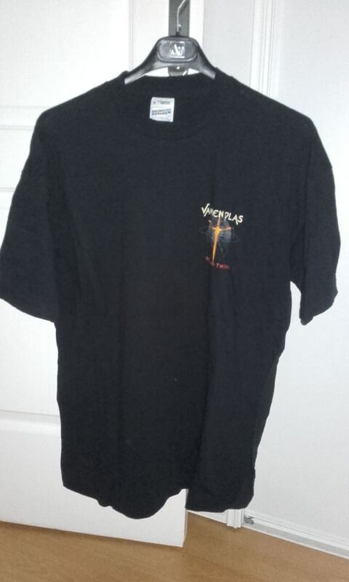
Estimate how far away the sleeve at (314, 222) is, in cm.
80.3
